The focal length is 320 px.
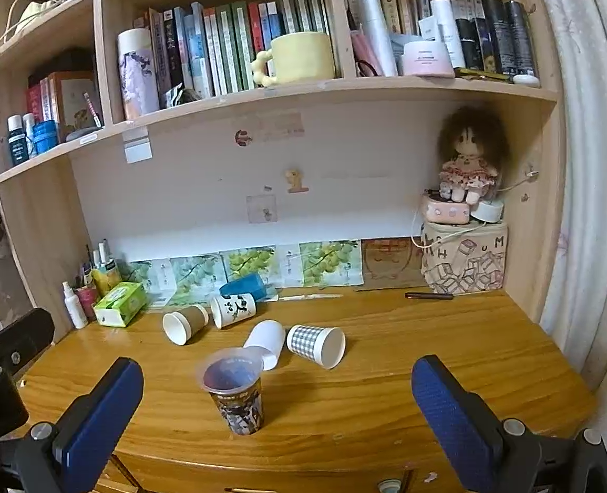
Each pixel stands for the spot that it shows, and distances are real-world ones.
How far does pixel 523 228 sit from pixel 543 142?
196 mm

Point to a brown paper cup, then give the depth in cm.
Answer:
(184, 323), 61.4 cm

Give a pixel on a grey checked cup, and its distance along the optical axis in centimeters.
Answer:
(316, 344), 51.4 centimeters

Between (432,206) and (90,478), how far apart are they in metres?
0.730

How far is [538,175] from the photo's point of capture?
20.29 inches

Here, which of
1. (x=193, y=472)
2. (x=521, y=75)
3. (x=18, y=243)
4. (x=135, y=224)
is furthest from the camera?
(x=135, y=224)

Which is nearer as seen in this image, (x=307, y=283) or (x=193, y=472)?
(x=193, y=472)

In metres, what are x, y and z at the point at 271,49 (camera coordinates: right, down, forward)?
(-0.044, -0.312, 0.443)

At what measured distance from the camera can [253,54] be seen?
1.740 feet

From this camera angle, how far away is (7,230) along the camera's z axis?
1.706ft

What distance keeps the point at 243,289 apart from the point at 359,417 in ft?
1.375

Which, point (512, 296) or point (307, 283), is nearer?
point (512, 296)

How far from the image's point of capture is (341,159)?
749 mm

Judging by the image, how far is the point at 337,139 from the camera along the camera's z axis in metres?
0.733

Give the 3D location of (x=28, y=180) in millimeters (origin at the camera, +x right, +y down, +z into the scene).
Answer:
(-684, -180, 588)

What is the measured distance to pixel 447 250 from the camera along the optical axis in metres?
0.662

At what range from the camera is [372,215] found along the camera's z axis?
793 mm

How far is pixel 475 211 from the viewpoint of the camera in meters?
0.666

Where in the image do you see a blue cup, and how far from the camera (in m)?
(244, 286), 0.747 m

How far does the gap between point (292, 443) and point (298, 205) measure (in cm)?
55.0

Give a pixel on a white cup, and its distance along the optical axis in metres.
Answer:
(266,337), 0.552 metres
